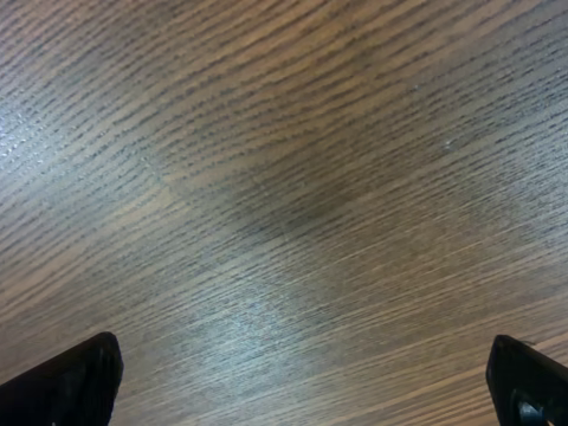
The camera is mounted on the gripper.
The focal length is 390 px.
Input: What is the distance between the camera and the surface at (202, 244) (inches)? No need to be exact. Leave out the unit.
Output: 5
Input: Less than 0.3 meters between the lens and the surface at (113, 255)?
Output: Yes.
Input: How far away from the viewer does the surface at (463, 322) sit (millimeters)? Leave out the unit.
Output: 146
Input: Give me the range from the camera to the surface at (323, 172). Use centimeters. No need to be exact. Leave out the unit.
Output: 12
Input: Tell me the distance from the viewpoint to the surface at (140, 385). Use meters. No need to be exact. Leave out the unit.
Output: 0.17
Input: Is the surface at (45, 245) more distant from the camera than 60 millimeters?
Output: Yes.
